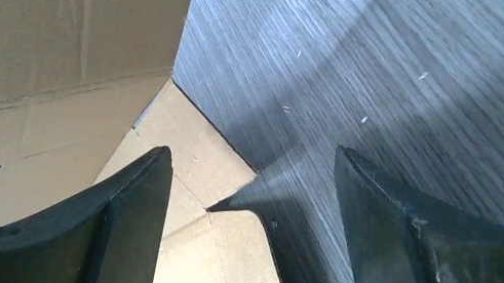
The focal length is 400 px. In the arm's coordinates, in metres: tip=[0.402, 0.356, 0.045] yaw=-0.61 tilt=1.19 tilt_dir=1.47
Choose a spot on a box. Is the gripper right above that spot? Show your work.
Box: pixel (61, 7)
Spot straight below the gripper: (307, 150)
Gap right in the image: about 0.007 m, ignoring height (the point only appears left of the landing spot because of the viewpoint)
Gap up in the image: about 0.039 m
Image right, in the arm's axes = (cos(yaw), sin(yaw)) = (cos(-0.61), sin(-0.61)) = (0.820, -0.573)
Image up, in the arm's axes = (-sin(yaw), cos(yaw)) = (0.573, 0.820)
Move = gap right * image right + gap up * image up = 0.007 * (0.820, -0.573) + 0.039 * (0.573, 0.820) = (0.028, 0.028) m
Goal = tip + move = (0.402, 0.356) + (0.028, 0.028) = (0.430, 0.384) m
Length of the move = sqrt(0.028^2 + 0.028^2) = 0.040 m
Lined up (within 0.02 m)? 0.040 >= 0.02, so no
